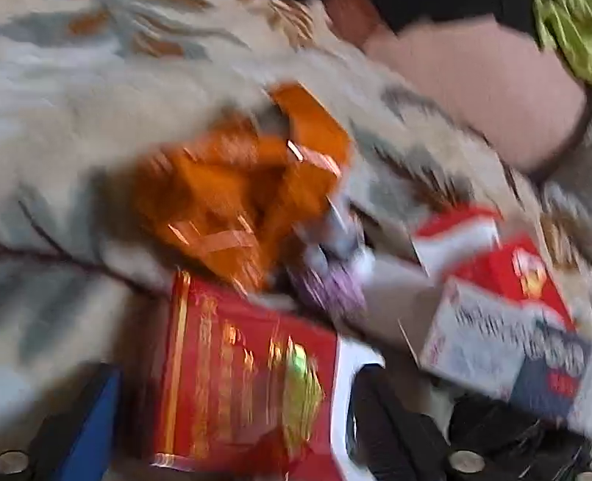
How far is point column 498, row 198 to point column 34, row 68? Answer in centimeters.
=> 44.2 cm
How far is point column 426, row 354 to point column 329, row 304? Answer in centimeters.
=> 4.2 cm
How far is point column 93, row 133 to point column 576, row 273? Answer in centimeters.
=> 60.3 cm
Which is closer to the camera if you compare point column 537, row 336 and point column 329, row 304?
=> point column 537, row 336
which one is more distant point column 93, row 133 or point column 576, row 273
=> point column 576, row 273
Compute the depth of point column 426, row 354 in camera coordinates. Answer in centimeters.
=> 15.0 cm
Which is the more distant of point column 34, row 68 and point column 498, row 198?
=> point column 498, row 198
